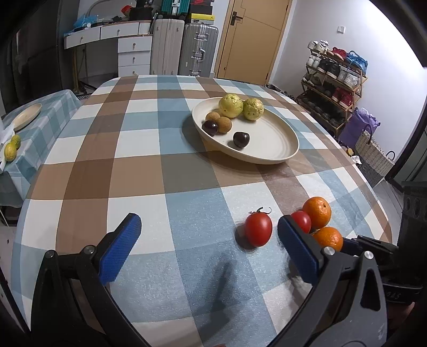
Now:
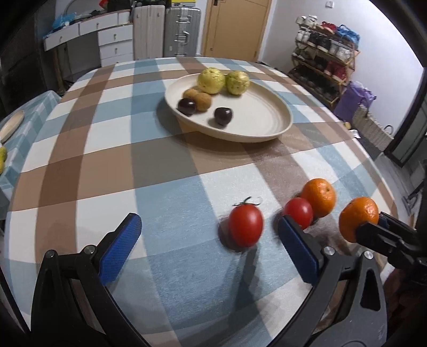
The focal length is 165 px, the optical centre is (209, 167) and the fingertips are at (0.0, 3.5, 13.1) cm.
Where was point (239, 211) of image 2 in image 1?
[254, 217]
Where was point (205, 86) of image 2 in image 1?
[225, 110]
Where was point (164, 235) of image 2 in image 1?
[190, 233]
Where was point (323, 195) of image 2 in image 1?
[321, 210]
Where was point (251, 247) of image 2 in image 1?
[261, 248]
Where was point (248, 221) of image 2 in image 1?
[261, 226]
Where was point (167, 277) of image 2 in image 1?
[192, 269]
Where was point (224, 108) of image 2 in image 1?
[243, 133]
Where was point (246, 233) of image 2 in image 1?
[259, 235]
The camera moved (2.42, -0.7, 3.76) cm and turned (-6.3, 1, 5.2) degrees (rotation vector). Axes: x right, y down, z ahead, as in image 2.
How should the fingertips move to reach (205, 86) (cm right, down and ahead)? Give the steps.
Match in image 1: (225, 110)
Lens distortion: too large to triangulate
Depth ≈ 28.5 cm
Right of the camera ≈ -0.9 cm
Down from the camera ≈ -15.4 cm
From the fingertips = (right, down, depth) - fingertips = (-0.9, -15.4, 28.5) - (0.0, 3.5, 13.1) = (-0.9, -18.9, 15.4) cm
Between the fingers? no
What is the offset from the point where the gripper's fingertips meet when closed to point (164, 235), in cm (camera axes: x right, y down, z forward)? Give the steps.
Match in image 1: (190, 233)
Lens distortion: too large to triangulate
Depth ≈ 14.0 cm
Right of the camera ≈ -4.2 cm
Down from the camera ≈ 6.2 cm
From the fingertips = (right, down, depth) - fingertips = (-4.2, 6.2, 14.0) - (0.0, 3.5, 13.1) = (-4.2, 2.7, 0.9) cm
Between the fingers? no
